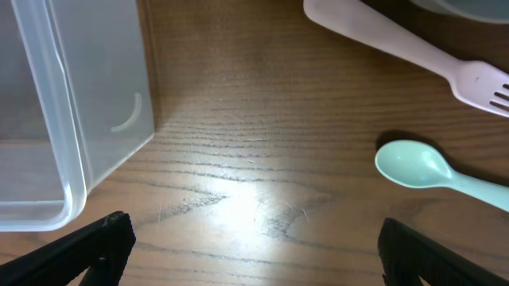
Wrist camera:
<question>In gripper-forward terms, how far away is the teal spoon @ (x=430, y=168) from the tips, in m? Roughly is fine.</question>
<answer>0.09 meters.</answer>
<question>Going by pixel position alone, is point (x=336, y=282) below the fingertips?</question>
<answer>Yes.</answer>
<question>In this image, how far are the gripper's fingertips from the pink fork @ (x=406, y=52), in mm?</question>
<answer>149 millimeters.</answer>
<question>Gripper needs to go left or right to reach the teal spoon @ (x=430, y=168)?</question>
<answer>Right.</answer>
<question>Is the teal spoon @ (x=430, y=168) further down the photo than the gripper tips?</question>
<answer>No.</answer>
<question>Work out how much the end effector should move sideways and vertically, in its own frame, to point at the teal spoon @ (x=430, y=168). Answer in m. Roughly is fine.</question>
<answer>0.13 meters to the right, then 0.02 meters down.</answer>
